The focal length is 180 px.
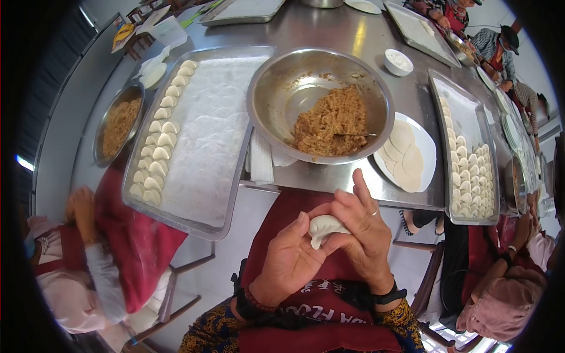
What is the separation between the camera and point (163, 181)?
351 millimetres

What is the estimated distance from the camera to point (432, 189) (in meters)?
0.35

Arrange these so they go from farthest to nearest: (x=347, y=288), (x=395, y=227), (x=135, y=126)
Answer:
(x=395, y=227) > (x=135, y=126) > (x=347, y=288)

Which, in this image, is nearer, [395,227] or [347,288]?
[347,288]

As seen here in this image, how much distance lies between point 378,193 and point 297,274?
0.28 metres

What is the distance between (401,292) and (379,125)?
310mm

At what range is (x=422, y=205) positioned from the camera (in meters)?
0.34

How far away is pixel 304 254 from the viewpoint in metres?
0.25

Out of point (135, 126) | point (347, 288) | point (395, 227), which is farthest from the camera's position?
point (395, 227)

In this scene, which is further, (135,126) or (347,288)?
(135,126)

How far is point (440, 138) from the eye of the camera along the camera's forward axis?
380mm

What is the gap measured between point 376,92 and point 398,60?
0.23 m

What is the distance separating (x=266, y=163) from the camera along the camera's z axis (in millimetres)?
344

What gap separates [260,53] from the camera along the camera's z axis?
0.41 m

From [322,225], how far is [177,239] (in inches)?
21.21

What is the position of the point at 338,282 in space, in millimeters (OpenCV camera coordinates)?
(94, 210, 312)

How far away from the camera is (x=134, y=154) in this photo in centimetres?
35.4

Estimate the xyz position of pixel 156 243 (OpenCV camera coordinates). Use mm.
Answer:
(-383, 184, 380)

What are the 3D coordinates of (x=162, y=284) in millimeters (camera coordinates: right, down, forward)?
(-464, 383, 440)

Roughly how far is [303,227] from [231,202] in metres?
0.14

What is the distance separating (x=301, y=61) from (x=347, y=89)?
0.418 feet

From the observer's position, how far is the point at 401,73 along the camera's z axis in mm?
398
